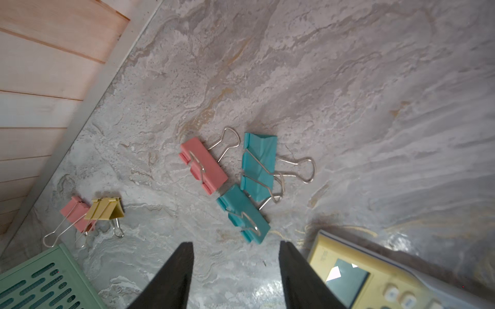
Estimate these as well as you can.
Question: To slide the teal clip at column 245, row 216 away from the pink clip at column 76, row 208, which way do I push it, left or right, from the camera's view? Return JSON.
Answer: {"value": "right"}

Question: If someone at the camera is told to take the rightmost of the two, which do they pick, the pink clip at column 76, row 208 or the teal clip at column 245, row 216? Return JSON.
Answer: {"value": "the teal clip"}

Question: Suppose the teal clip at column 245, row 216 and the pink clip at column 76, row 208 were shifted, keeping their distances from the camera, so it looked straight through both. Which would be in front, the pink clip at column 76, row 208 or the teal clip at column 245, row 216? Return JSON.
Answer: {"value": "the teal clip"}

Question: If the yellow clip at column 105, row 209 gets towed away from the middle of the image, which side goes last, right or left? Return JSON.
Answer: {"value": "right"}

Question: Suppose a leash fixed at the camera lets a toy go as far as the pink clip at column 76, row 208 at most. Could the toy get to the teal clip at column 245, row 216? Return JSON.
Answer: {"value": "yes"}

Question: Suppose the picture is rotated 360 degrees. Which side of the gripper would the yellow clip at column 105, row 209 then be on, left or right? Return JSON.
Answer: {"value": "left"}

